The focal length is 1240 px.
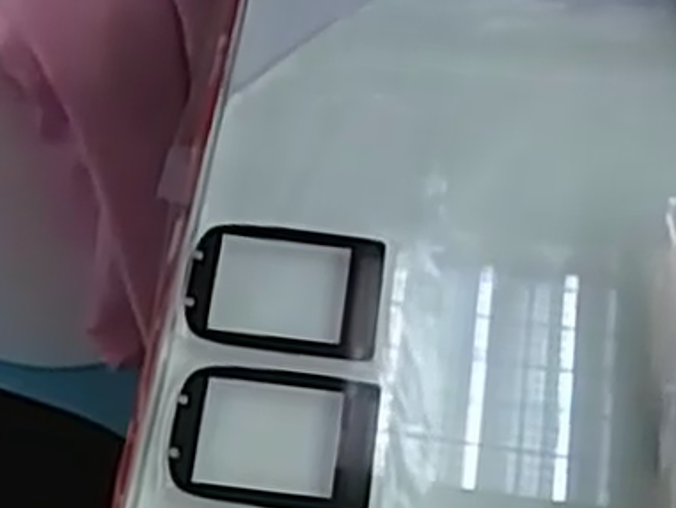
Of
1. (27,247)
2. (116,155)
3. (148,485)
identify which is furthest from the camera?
(27,247)

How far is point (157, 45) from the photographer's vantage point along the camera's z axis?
608 mm

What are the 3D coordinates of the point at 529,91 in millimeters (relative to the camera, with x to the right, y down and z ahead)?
(56, -47, 361)

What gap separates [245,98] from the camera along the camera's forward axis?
0.36 metres

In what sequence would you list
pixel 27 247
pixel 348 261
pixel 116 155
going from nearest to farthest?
pixel 348 261, pixel 116 155, pixel 27 247

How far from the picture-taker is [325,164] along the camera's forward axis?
347 millimetres

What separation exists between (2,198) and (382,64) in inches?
14.67

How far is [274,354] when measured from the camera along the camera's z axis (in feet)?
1.06

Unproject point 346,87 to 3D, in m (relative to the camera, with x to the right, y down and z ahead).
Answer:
(0.003, -0.048, 0.361)

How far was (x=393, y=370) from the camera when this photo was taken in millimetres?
320

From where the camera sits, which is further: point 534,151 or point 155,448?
point 534,151

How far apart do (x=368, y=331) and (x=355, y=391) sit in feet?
0.05

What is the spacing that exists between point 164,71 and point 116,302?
188mm

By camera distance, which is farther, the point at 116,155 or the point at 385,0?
the point at 116,155

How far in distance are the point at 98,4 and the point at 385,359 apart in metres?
0.35

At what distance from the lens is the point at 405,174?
0.34 m

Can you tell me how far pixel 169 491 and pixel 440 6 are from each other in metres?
0.17

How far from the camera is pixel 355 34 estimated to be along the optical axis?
0.37 m

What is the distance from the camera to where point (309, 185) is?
0.34 m

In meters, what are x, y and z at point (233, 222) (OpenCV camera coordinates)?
(-0.028, -0.008, 0.339)

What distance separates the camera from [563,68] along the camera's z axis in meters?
0.37

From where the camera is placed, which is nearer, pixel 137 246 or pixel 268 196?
pixel 268 196

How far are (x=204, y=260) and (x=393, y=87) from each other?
0.08 m
